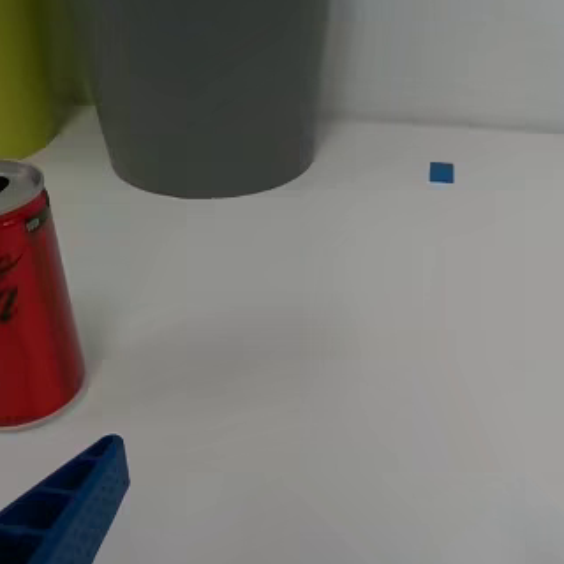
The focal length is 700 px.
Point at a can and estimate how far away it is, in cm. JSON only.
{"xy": [9, 296], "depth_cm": 25.9}
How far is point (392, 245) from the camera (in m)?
0.449
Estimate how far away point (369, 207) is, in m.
0.493
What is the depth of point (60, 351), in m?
0.290
